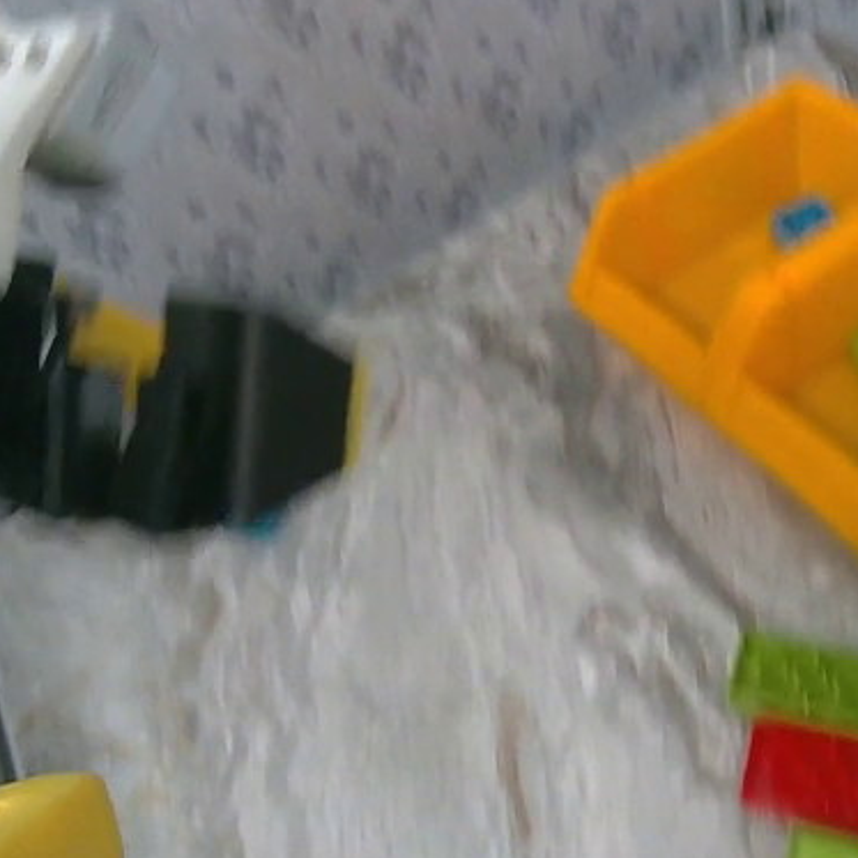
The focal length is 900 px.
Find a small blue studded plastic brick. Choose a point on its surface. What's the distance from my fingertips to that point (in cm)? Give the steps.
Where the fingertips would meet: at (558, 808), depth ≈ 9.3 cm
Small blue studded plastic brick: at (792, 219), depth ≈ 52.4 cm
Ahead = object depth - fingertip depth = 52.4 - 9.3 = 43.1 cm
Right of the fingertips ≈ 14.2 cm
Down from the fingertips ≈ -18.1 cm
Total distance = √(ahead² + right² + down²) = √(43.1² + 14.2² + (-18.1)²) = 48.9 cm
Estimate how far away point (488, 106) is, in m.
0.668
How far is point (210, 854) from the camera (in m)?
0.401
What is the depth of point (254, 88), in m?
0.562
